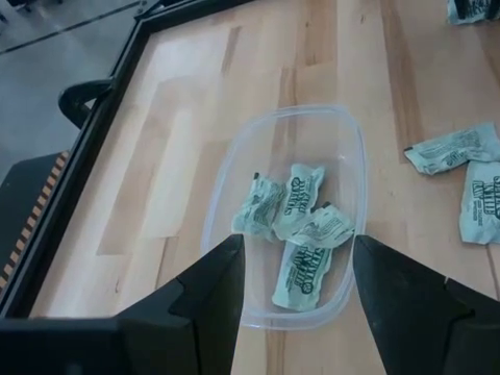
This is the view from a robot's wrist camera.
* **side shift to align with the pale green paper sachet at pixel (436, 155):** Right: 10.5 cm.
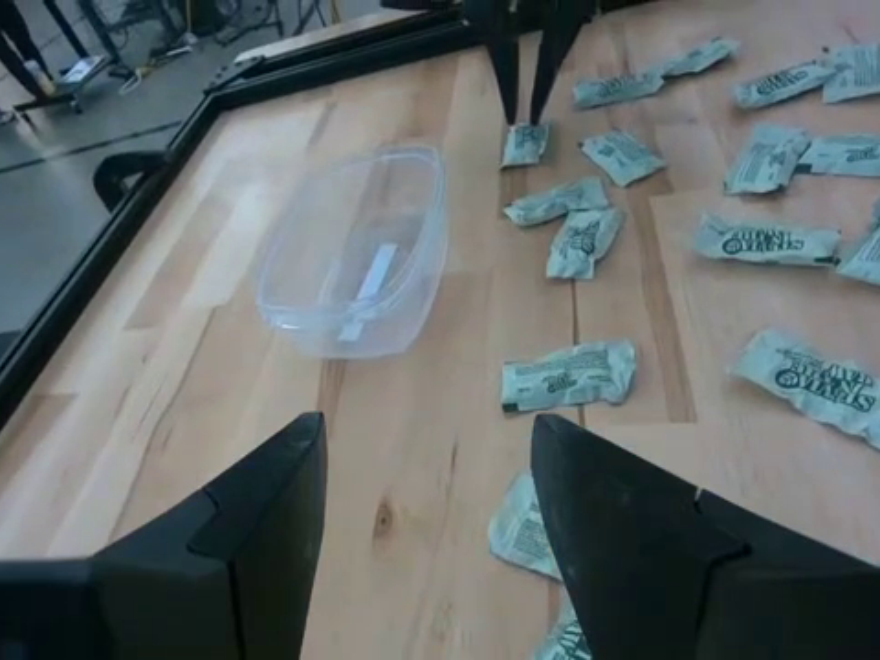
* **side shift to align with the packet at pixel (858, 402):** Right: 16.9 cm.
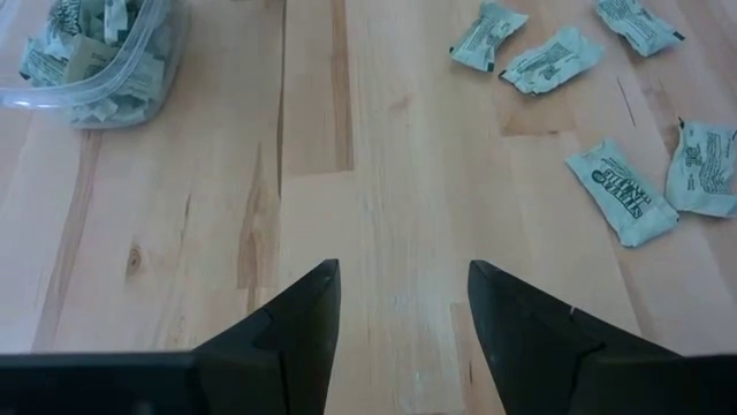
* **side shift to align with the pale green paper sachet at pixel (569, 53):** Right: 11.3 cm.
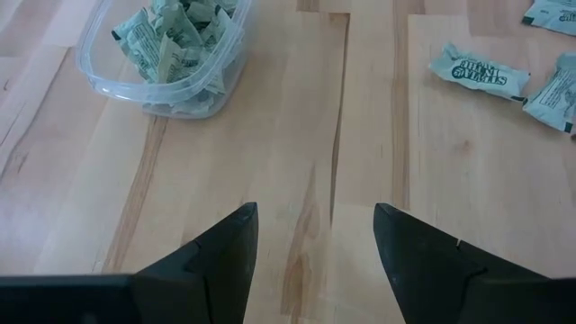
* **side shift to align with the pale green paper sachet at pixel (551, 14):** Right: 17.4 cm.
